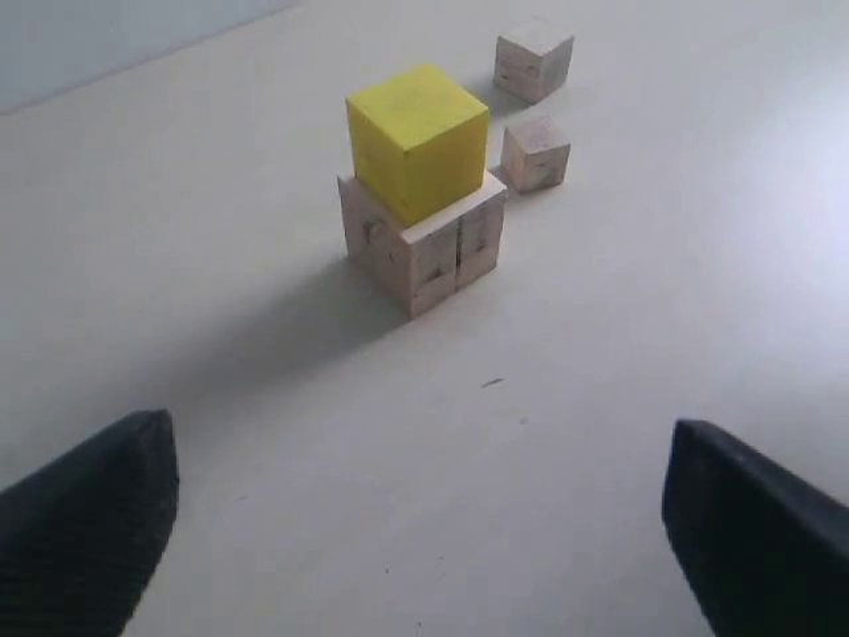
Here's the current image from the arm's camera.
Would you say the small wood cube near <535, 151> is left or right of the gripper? right
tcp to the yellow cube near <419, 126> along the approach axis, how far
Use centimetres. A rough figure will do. 27
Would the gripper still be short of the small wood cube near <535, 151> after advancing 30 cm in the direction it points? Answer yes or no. Yes.
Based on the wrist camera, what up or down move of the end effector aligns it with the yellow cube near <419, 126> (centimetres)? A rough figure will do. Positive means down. -3
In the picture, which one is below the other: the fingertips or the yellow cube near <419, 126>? The fingertips.
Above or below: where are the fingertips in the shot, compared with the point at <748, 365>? Below.
